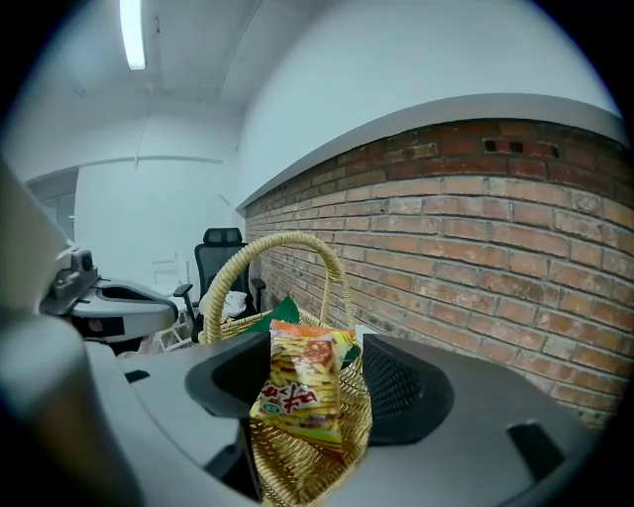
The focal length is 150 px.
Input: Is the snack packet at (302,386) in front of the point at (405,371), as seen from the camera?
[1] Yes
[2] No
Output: [2] No
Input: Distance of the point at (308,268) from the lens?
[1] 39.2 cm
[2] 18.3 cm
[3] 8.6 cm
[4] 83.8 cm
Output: [4] 83.8 cm
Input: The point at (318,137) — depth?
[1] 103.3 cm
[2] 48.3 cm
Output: [2] 48.3 cm
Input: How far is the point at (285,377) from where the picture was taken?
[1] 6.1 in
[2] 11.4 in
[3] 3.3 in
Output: [3] 3.3 in
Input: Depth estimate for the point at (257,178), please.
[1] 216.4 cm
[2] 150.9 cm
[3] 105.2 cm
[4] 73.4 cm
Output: [3] 105.2 cm
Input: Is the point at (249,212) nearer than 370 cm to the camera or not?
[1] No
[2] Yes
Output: [2] Yes
